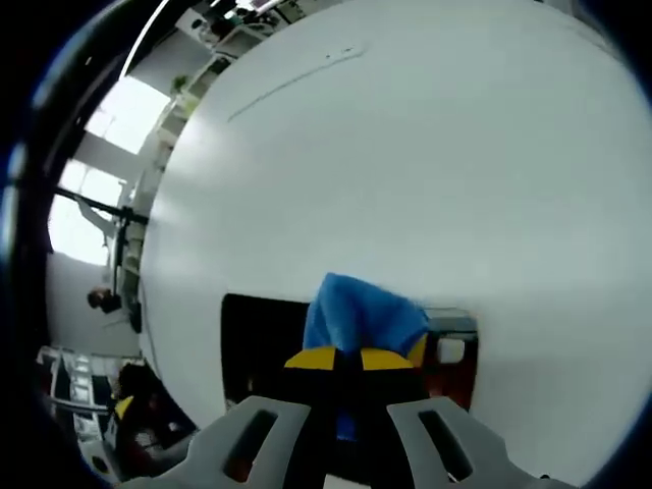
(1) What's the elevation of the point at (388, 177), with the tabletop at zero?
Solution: It's 0.0 centimeters up.
